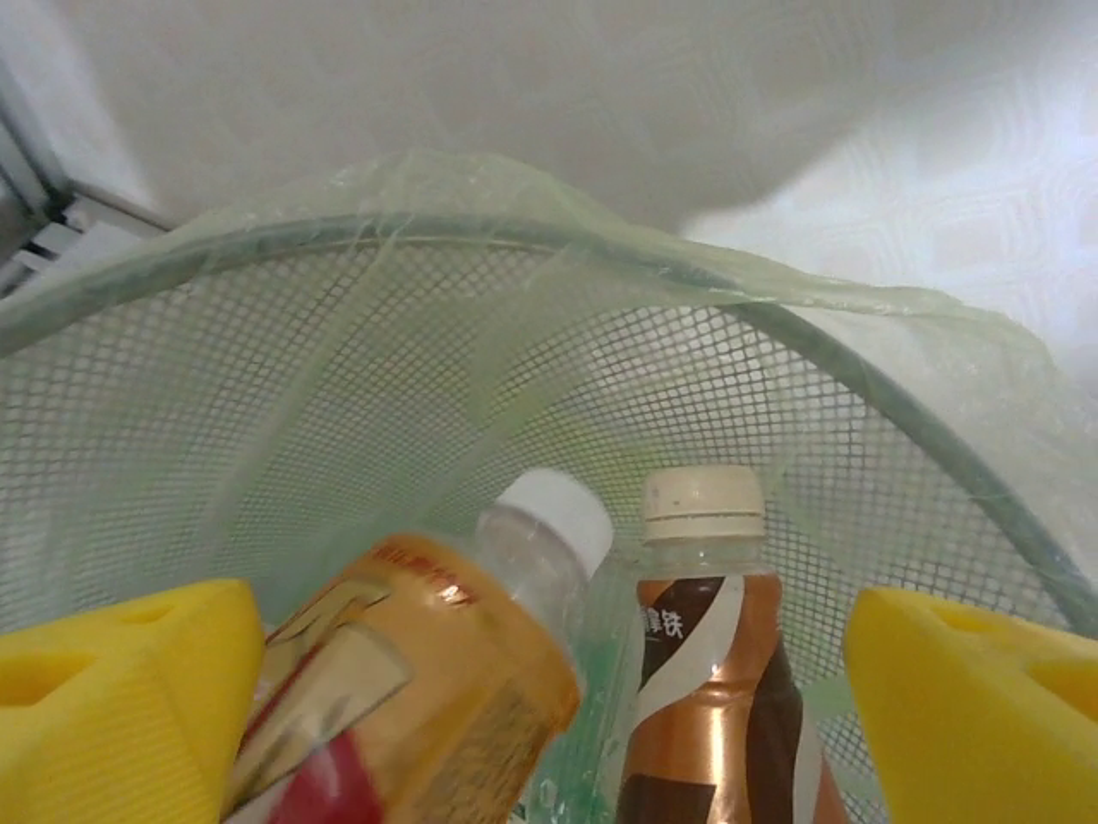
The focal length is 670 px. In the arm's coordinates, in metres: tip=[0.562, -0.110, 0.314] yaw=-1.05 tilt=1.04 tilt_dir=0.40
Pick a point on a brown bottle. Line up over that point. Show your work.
Brown bottle: pixel (726, 751)
Going straight down, the gripper lands at: (513, 659)
Offset right in the image ~ 0.053 m
Offset up in the image ~ -0.013 m
Image right, in the arm's axes = (cos(yaw), sin(yaw)) = (cos(-1.05), sin(-1.05)) = (0.498, -0.867)
Image up, in the arm's axes = (-sin(yaw), cos(yaw)) = (0.867, 0.498)
Move = offset right * image right + offset up * image up = 0.053 * (0.498, -0.867) + (-0.013) * (0.867, 0.498) = (0.015, -0.052) m
Target = tip + move = (0.562, -0.110) + (0.015, -0.052) = (0.577, -0.162) m
Length of the move = sqrt(0.015**2 + (-0.052)**2) = 0.054 m
Lined up to begin with (within 0.02 m)? 0.054 >= 0.02, so no
